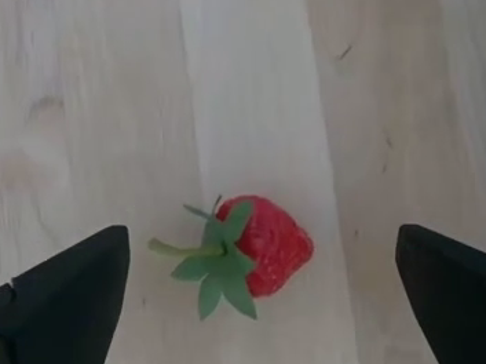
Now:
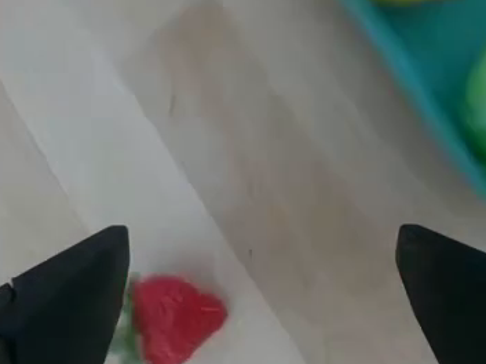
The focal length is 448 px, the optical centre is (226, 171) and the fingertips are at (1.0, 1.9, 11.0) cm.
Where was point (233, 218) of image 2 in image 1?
[353, 191]
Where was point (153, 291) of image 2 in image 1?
[265, 214]
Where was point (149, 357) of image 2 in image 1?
[249, 279]
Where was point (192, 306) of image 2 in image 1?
[293, 245]
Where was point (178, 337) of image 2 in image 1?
[276, 265]
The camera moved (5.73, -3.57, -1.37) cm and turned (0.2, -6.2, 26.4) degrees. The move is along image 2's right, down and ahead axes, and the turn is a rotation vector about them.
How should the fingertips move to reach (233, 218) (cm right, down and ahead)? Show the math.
Match in image 1: (353, 191)
Lens distortion: small
Without the rotation = (353, 191) rotated by (-0.2, 6.2, -26.4) degrees = (401, 121)
Parallax in x = 401 − 233 = 168 px
Pixels from centre = 401 − 226 = 175 px
Depth = (focal length × move right − pixels from centre × move ahead) ÷ parallax = (448 × 5.73 − 175 × (-1.37)) ÷ 168 = (2567.04 − (-239.75)) ÷ 168 = 2806.79 ÷ 168 = 16.7 cm
Right of the camera = (x − centre x) × depth ÷ focal length = (233 − 226) × 16.7 ÷ 448 = 0.3 cm
Down from the camera = (y − centre y) × depth ÷ focal length = (218 − 171) × 16.7 ÷ 448 = 1.8 cm
From the fingertips = (right, down, depth) − fingertips = (0.3, 1.8, 16.7) − (1.0, 1.9, 11.0) = (-0.7, -0.1, 5.7) cm
If I closed now, would that point be between the fingertips? no
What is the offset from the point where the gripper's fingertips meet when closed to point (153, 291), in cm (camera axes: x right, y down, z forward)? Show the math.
Match in image 1: (265, 214)
Lens distortion: small
Without the rotation = (265, 214) rotated by (-0.2, 6.2, -26.4) degrees = (329, 183)
Parallax in x = 329 − 153 = 176 px
Pixels from centre = 329 − 226 = 103 px
Depth = (focal length × move right − pixels from centre × move ahead) ÷ parallax = (448 × 5.73 − 103 × (-1.37)) ÷ 176 = (2567.04 − (-141.11)) ÷ 176 = 2708.15 ÷ 176 = 15.4 cm
Right of the camera = (x − centre x) × depth ÷ focal length = (153 − 226) × 15.4 ÷ 448 = -2.5 cm
Down from the camera = (y − centre y) × depth ÷ focal length = (291 − 171) × 15.4 ÷ 448 = 4.1 cm
From the fingertips = (right, down, depth) − fingertips = (-2.5, 4.1, 15.4) − (1.0, 1.9, 11.0) = (-3.5, 2.2, 4.4) cm
If I closed now, would that point be between the fingertips? no
